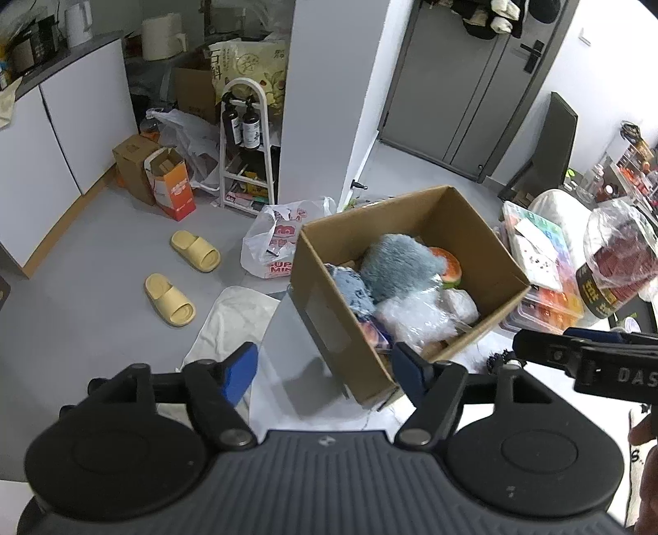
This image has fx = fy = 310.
Input: distance from the spot at pixel <130, 94> to the white towel at pixel <235, 325>?
Output: Approx. 141.8 centimetres
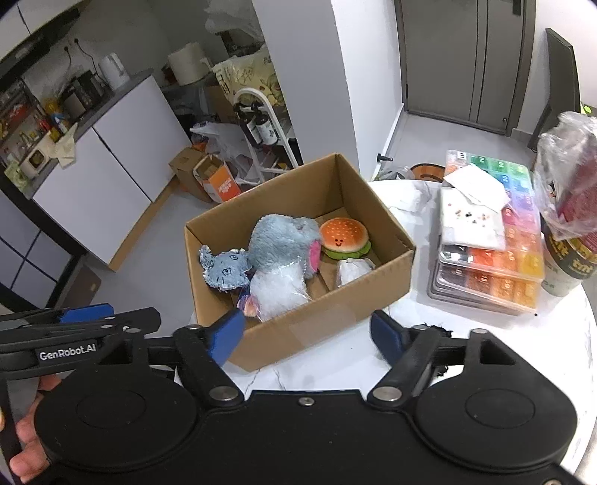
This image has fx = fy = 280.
Input: distance from the spot at pixel <366, 347> to the burger toy at pixel <345, 237>?
Output: Approx. 12.5 centimetres
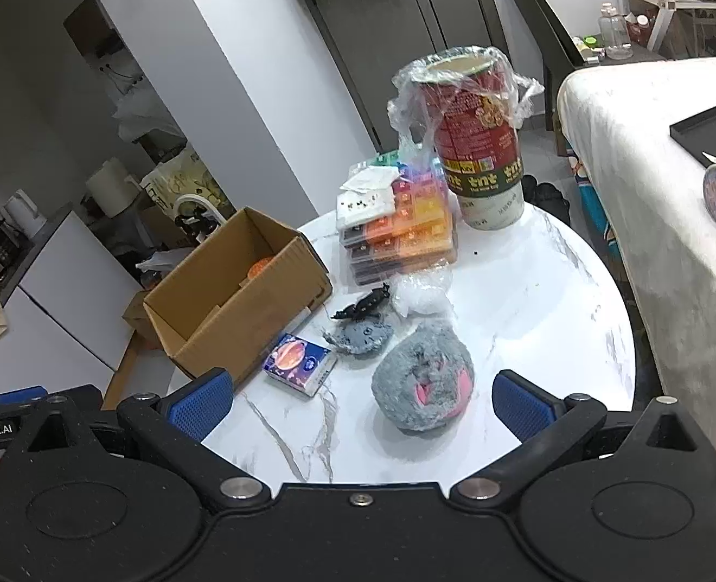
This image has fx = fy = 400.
Input: distance from the marble table at pixel <540, 307> to the spot at pixel <618, 558>?
Output: Approx. 37.1 centimetres
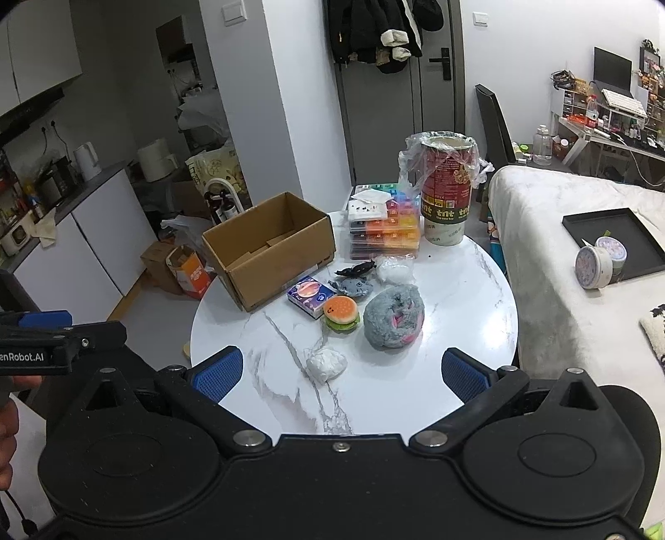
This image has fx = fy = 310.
Input: distance from the spot at pixel <271, 357> to the plastic bag at pixel <413, 158>?
Output: Approx. 40.5 centimetres
